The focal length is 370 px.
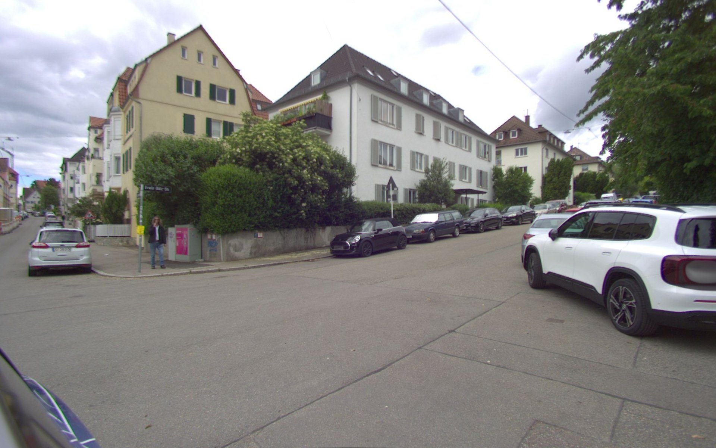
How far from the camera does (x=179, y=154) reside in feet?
48.3

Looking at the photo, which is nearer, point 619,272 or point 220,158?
point 619,272

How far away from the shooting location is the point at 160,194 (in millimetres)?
14795

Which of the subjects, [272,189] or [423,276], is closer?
[423,276]

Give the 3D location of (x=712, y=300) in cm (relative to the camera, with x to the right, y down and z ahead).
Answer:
(381, 80, 394)

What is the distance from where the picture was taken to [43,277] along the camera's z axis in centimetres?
1201

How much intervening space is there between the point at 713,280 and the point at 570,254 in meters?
2.24

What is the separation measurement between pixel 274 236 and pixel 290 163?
3082mm

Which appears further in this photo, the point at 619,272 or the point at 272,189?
the point at 272,189

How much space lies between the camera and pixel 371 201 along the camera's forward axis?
20749 millimetres

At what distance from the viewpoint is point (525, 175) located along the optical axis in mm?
37953

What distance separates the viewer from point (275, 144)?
51.0 ft

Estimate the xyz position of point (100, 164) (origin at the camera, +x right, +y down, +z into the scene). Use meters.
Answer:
(-31.63, -7.05, 46.74)

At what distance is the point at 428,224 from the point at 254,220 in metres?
8.38

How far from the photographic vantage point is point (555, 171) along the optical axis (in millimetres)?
50859

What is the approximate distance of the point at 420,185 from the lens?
27.2m

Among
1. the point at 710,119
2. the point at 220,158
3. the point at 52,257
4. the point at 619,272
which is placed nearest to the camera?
the point at 619,272

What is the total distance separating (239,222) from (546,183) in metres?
48.6

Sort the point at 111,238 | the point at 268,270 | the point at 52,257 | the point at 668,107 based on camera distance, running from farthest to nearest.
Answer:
the point at 111,238 > the point at 52,257 > the point at 268,270 > the point at 668,107

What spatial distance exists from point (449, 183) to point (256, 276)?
67.1ft

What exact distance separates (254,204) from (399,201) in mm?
14450

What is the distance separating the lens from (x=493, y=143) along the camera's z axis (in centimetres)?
4071

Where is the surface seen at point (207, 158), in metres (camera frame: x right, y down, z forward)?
(-5.86, -2.55, 15.09)
